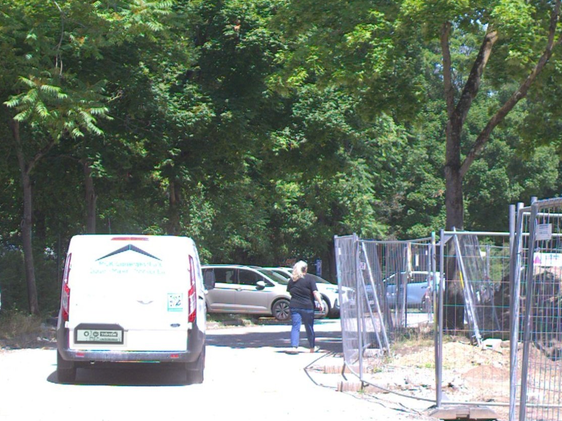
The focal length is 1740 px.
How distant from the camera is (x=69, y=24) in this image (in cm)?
3487

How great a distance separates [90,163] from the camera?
4052 centimetres

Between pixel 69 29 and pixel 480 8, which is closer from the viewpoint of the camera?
pixel 480 8

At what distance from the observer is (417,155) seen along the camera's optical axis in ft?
219

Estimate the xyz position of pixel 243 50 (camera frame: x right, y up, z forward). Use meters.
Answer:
(-0.99, 4.21, 45.79)

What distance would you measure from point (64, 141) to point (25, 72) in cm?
422

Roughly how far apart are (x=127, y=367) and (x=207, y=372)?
1.11 m

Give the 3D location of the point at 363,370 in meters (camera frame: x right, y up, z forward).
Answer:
(1.21, -2.34, 25.54)

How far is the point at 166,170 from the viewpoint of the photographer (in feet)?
141

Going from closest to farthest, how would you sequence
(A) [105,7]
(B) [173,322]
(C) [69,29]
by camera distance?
1. (B) [173,322]
2. (A) [105,7]
3. (C) [69,29]

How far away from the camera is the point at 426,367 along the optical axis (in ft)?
88.1

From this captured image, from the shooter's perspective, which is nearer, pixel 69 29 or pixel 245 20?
pixel 69 29

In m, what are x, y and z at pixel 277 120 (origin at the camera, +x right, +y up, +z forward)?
(-0.09, 2.19, 42.42)

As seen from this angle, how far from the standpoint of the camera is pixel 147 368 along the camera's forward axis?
2323 cm

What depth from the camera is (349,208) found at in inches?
2627

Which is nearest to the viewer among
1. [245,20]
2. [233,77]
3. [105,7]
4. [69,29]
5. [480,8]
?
[480,8]

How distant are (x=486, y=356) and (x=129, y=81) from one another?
982 cm

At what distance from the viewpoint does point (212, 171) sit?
42035mm

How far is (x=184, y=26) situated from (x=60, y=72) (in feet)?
11.2

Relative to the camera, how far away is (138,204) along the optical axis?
50298 millimetres

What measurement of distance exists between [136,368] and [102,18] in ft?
27.5

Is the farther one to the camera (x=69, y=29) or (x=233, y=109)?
(x=233, y=109)

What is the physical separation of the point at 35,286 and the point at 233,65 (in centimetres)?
741
